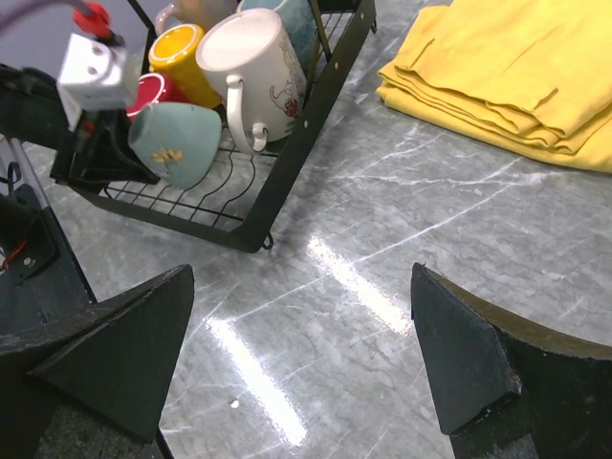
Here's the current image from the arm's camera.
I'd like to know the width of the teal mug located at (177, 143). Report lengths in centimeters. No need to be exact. 8 cm
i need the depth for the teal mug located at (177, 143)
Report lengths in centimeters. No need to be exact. 35 cm
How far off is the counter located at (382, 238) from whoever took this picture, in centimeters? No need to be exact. 39 cm
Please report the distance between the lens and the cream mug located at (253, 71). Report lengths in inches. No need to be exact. 15 in
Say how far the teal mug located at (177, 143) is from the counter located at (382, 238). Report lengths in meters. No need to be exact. 0.22 m
